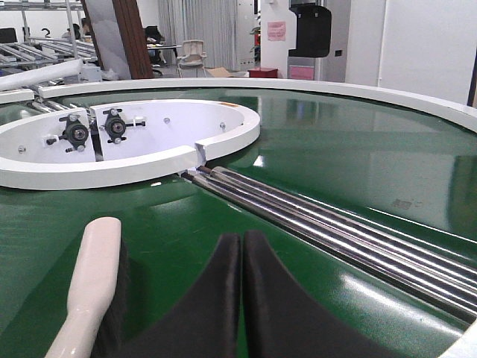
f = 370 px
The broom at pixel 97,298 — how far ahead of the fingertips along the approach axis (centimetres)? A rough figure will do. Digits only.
13

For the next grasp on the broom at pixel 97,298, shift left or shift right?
left

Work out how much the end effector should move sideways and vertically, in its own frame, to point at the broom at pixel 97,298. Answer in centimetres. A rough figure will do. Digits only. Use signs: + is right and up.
-11, -13

